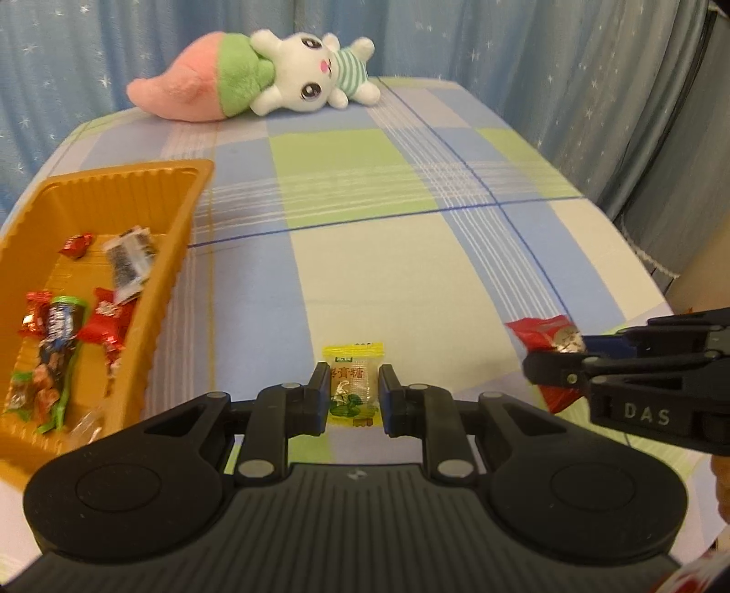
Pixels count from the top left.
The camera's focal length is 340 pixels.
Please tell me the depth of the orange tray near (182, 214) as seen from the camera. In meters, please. About 0.210 meters.
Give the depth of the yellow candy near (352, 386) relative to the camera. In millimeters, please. I'd say 150 millimeters.
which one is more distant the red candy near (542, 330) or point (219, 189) That's point (219, 189).
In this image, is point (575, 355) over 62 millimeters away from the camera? yep
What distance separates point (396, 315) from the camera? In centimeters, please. About 25.0 centimeters.
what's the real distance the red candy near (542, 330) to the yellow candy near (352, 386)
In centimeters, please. About 11.4 centimeters, straight-line.
